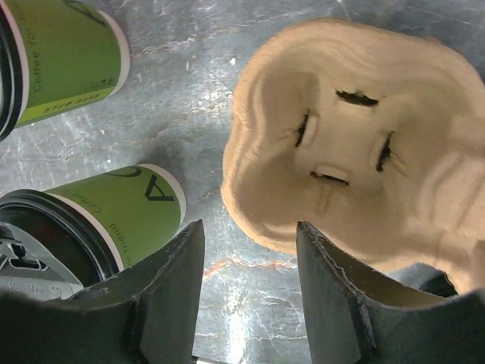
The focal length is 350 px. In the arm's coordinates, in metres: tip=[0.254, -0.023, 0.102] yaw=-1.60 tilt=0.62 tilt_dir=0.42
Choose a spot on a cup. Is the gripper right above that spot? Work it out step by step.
Cup: pixel (54, 239)
Spot straight below the gripper: (262, 211)
Error right in the image ~ -0.089 m
Error up in the image ~ -0.010 m
Image right, in the arm's axes = (cos(yaw), sin(yaw)) = (cos(-1.60), sin(-1.60)) = (-0.029, -1.000)
Image up, in the arm's axes = (-sin(yaw), cos(yaw)) = (1.000, -0.029)
Move = error right * image right + error up * image up = -0.089 * (-0.029, -1.000) + (-0.010) * (1.000, -0.029) = (-0.007, 0.089) m
Target = tip + move = (0.254, -0.023) + (-0.007, 0.089) = (0.247, 0.066) m
Length of the move = sqrt((-0.007)**2 + 0.089**2) = 0.089 m
Lined up (within 0.02 m)? 0.089 >= 0.02, so no
